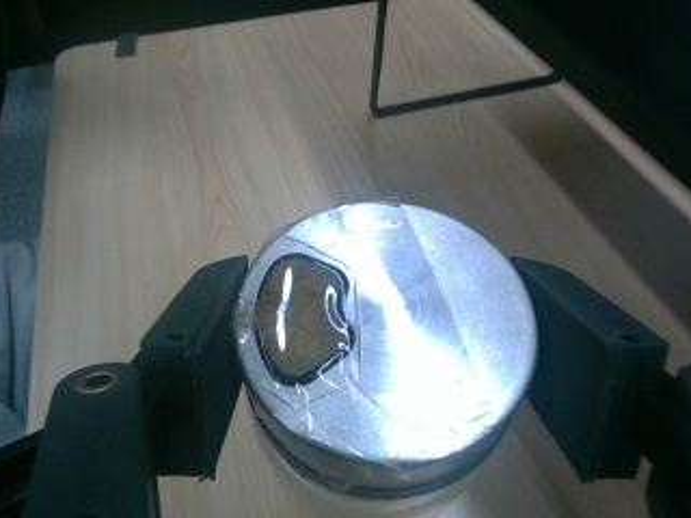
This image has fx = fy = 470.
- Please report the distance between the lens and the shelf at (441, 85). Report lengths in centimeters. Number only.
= 62.7
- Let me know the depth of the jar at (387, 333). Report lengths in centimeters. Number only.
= 8.5
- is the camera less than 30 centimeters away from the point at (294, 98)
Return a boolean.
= false
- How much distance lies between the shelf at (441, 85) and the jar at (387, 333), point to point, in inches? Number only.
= 23.9
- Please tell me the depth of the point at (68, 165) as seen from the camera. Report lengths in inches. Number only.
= 20.5
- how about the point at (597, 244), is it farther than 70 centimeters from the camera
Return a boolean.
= false
